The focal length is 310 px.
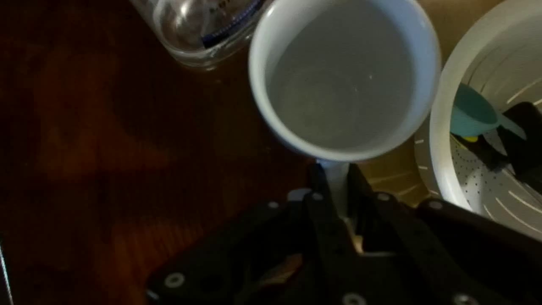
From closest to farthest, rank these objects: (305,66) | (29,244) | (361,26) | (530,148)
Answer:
(361,26) → (305,66) → (29,244) → (530,148)

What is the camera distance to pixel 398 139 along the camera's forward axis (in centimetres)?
14.0

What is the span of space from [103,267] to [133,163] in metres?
0.09

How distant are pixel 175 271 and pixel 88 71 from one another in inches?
9.54

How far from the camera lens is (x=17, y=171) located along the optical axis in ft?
0.84

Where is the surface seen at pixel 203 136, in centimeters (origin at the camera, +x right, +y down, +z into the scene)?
(-6.0, -1.5, 26.6)

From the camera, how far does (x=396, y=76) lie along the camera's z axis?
157 millimetres

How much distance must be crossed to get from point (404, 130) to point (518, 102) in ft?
1.03

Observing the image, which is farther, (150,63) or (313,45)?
(150,63)

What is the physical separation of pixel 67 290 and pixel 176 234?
97 mm

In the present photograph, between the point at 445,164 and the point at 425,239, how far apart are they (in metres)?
0.20

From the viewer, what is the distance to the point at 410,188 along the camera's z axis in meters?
0.42

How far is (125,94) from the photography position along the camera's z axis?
10.42 inches

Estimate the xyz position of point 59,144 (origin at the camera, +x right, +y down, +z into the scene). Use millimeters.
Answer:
(-179, -8, 259)

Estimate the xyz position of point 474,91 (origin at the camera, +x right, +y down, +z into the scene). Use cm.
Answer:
(21.2, -6.5, 32.7)

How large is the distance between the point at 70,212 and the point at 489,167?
0.43 m

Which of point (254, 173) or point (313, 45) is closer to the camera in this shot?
point (313, 45)

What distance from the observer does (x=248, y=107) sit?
269mm

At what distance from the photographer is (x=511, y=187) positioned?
0.41 meters

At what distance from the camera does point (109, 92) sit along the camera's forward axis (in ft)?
0.87

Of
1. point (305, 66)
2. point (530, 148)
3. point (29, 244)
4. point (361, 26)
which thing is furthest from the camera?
point (530, 148)

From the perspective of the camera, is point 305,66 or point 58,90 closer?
point 305,66

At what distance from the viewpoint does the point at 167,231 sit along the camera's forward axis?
260 millimetres
